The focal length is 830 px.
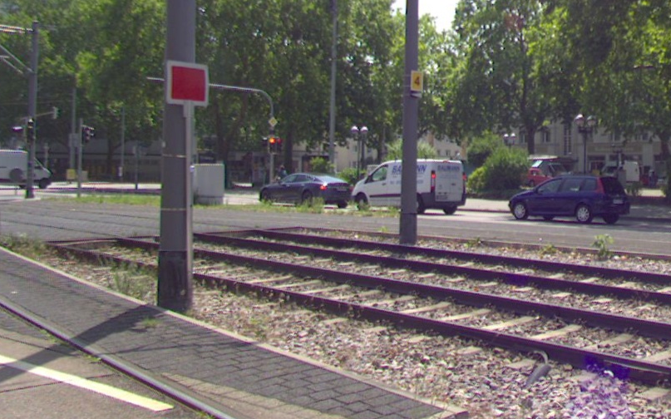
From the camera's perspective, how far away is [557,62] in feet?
111

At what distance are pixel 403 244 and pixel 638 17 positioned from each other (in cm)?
2240

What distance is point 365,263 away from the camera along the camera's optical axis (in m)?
13.7

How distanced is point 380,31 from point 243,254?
55.3 meters

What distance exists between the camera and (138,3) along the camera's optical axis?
194 feet

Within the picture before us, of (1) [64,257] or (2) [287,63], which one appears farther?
(2) [287,63]

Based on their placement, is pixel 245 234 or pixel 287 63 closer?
pixel 245 234

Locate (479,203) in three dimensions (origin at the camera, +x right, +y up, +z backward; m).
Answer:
(6.44, 0.24, -37.10)

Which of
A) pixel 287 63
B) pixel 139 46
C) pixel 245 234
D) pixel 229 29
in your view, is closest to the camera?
pixel 245 234

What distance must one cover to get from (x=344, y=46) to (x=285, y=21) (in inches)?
189

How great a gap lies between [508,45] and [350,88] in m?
14.9

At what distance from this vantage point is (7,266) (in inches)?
492

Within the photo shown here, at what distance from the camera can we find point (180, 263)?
1433 centimetres

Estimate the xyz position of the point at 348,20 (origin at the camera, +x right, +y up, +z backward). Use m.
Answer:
(1.01, 14.36, -65.14)

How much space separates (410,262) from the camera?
12.9 meters

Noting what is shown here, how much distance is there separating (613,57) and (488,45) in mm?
36042

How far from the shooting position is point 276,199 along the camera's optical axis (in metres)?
26.6

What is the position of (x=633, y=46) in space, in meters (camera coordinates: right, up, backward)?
(14.68, 7.79, -38.88)

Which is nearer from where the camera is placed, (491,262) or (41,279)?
(41,279)

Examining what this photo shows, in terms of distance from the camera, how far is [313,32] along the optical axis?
68.9 metres

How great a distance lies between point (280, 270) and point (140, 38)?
55.6 metres

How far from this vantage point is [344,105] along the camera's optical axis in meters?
68.3

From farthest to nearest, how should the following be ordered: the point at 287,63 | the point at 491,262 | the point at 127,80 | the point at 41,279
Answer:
the point at 287,63 > the point at 127,80 > the point at 491,262 > the point at 41,279
